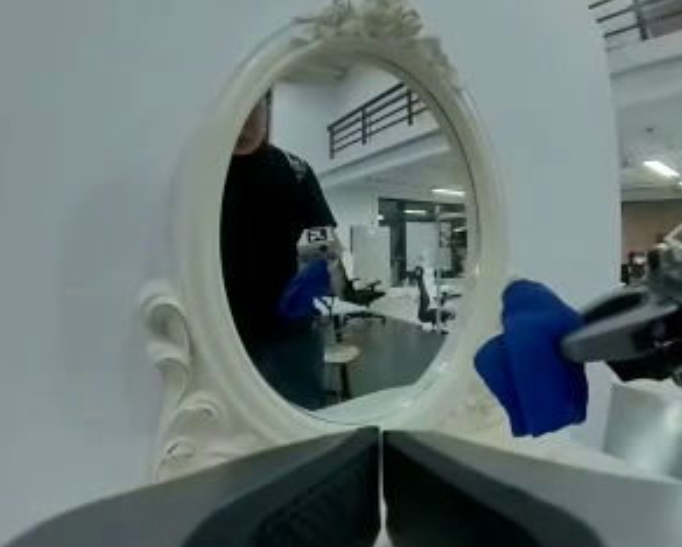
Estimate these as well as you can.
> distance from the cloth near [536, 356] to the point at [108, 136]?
Around 0.498 m, point to point.
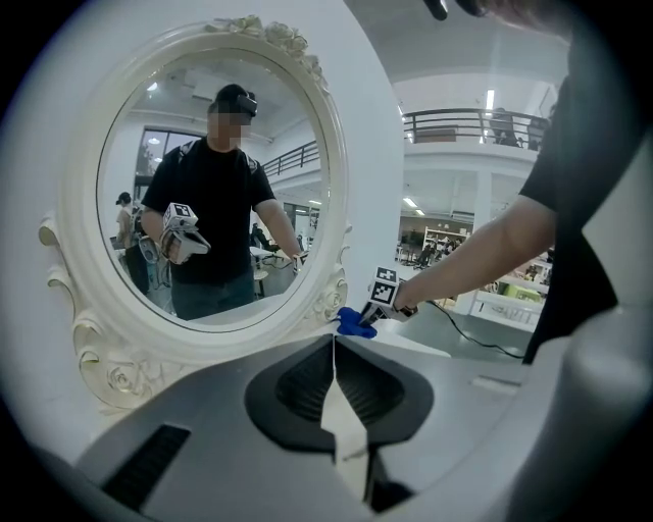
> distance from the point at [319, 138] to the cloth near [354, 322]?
Around 0.545 m, point to point.
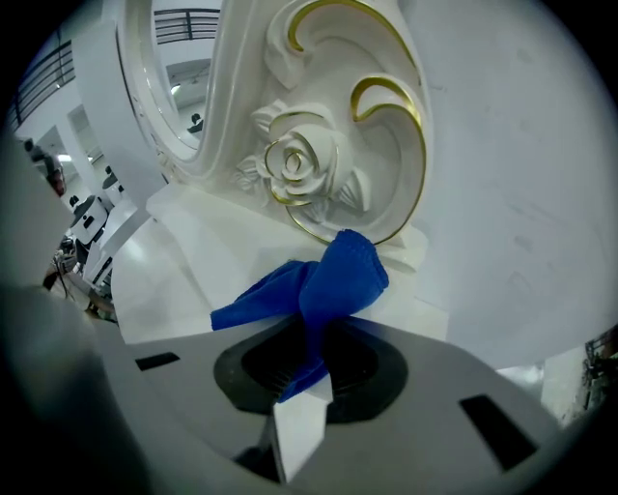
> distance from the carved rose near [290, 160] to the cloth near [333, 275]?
Around 0.087 m, point to point.
